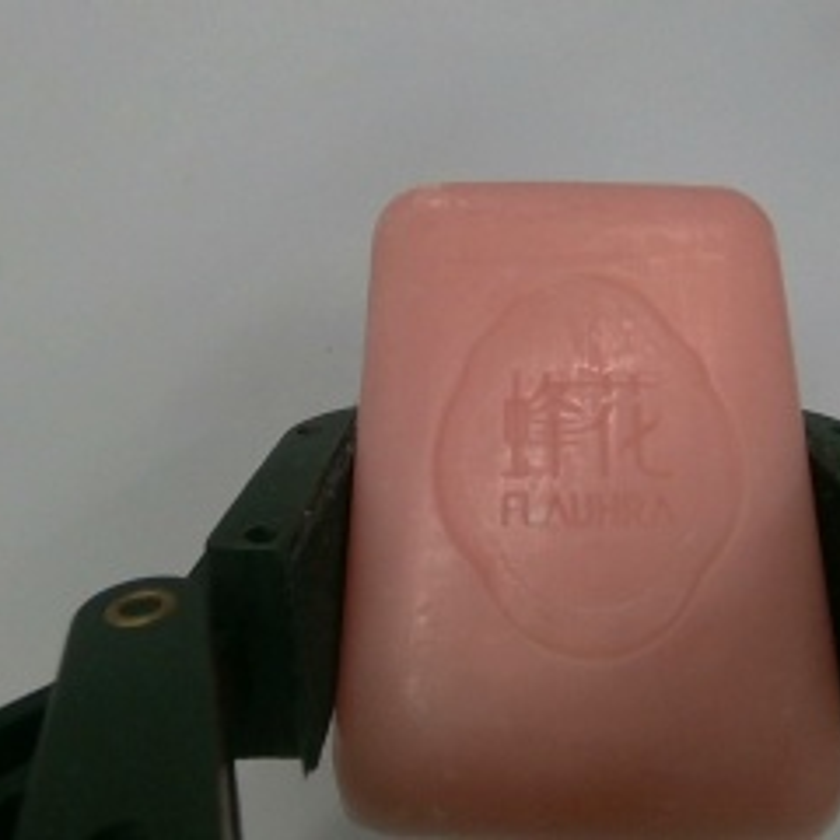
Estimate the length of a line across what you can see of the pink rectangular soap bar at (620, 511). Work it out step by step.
Real size ~ 4.7 cm
Edges: (355, 511), (810, 511)
Apparent size = 810 - 355 = 455 px
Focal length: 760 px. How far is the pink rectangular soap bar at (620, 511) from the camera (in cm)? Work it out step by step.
Depth = focal length * real size / apparent size = 760 * 4.7 / 455 = 7.9 cm
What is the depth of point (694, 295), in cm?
8.1
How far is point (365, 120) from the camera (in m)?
0.190
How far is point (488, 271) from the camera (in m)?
0.081
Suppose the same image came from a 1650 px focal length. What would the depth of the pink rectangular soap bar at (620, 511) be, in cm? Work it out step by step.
Depth = focal length * real size / apparent size = 1650 * 4.7 / 455 = 17.0 cm
